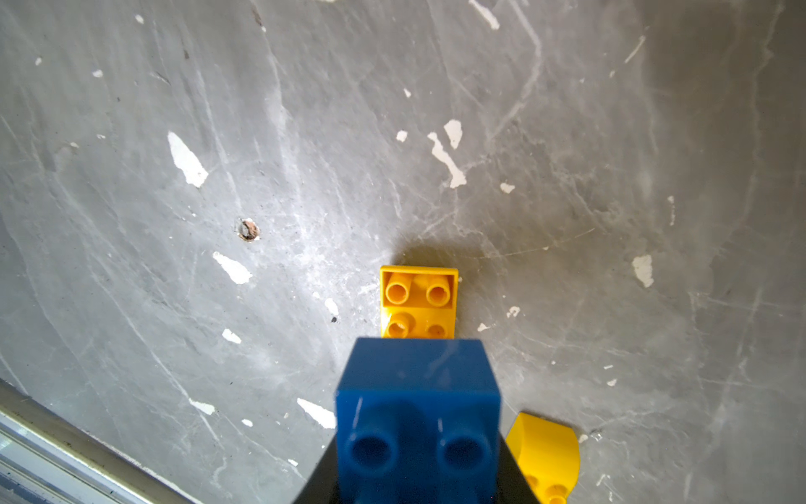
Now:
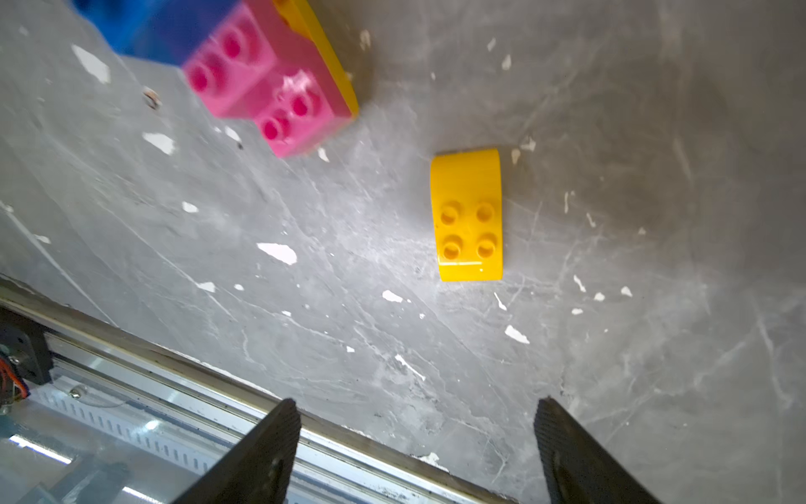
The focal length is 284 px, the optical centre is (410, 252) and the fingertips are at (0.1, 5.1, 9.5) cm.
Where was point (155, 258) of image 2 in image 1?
[145, 357]
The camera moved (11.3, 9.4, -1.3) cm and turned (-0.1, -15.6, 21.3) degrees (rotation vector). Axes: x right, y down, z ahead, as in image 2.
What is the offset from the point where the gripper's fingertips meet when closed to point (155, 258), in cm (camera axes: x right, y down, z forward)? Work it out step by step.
In image 1: (145, 357)
Lens distortion: small
With the camera's turn undone = (145, 357) rotated by (0.1, 15.6, -21.3) degrees = (305, 402)
Shift in x = 305 - 155 = 150 px
Pixels from centre = 305 - 410 = -105 px
Depth = (focal length × move right - pixels from centre × move ahead) / shift = (284 × 11.3 - (-105) × (-1.3)) / 150 = (3209.2 - 136.5) / 150 = 3072.7 / 150 = 20.5 cm
Right of the camera ≈ -18.6 cm
Down from the camera ≈ 0.4 cm
Offset = (right, down, depth) - fingertips = (-18.6, 0.4, 20.5) - (0.1, 5.1, 9.5) = (-18.7, -4.7, 11.0) cm
Would the fingertips close on that exact spot? no
